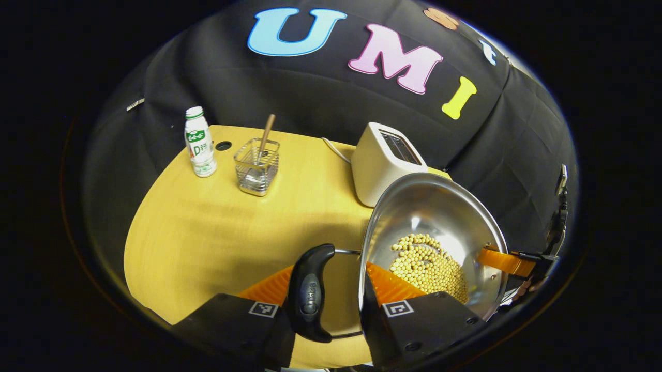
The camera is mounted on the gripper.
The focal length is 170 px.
What distance is the surface at (400, 106) from the camera at? Round it. Reply in plain English. Approximately 58 centimetres.
Camera-to-surface at (343, 166) range? Round it. Reply in plain English. 53 centimetres or so.
Can you tell how far the surface at (300, 248) is from the camera? Round it. Reply in plain English. Depth: 30 centimetres.
I want to know how far the surface at (404, 133) is from the camera. Round it. Reply in plain English. Looks like 68 centimetres.
checking depth order, the surface at (319, 214) or the surface at (320, 145) nearer the camera? Reply in plain English. The surface at (319, 214) is closer to the camera.
Need depth of the surface at (285, 73) from the camera. Round it. Reply in plain English. 42 centimetres, roughly.
how far away is the surface at (400, 106) from the surface at (320, 145)
Round it. Reply in plain English. I get 40 centimetres.
